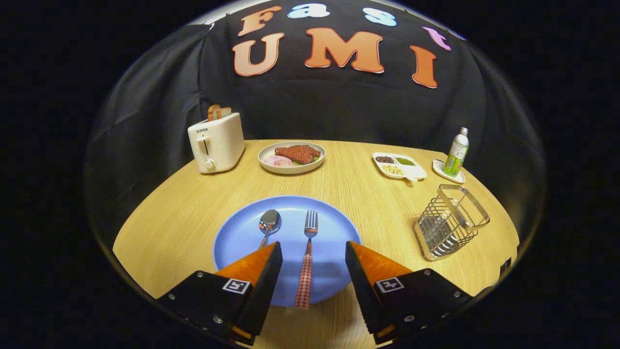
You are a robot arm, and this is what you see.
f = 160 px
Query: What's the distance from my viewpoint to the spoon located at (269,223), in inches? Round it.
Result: 9 inches
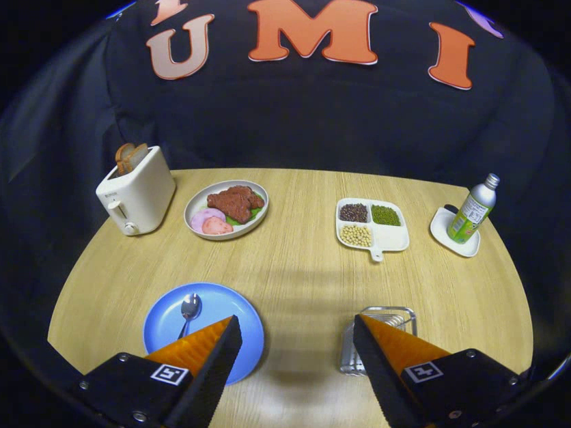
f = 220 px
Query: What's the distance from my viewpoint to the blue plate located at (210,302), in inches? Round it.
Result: 13 inches
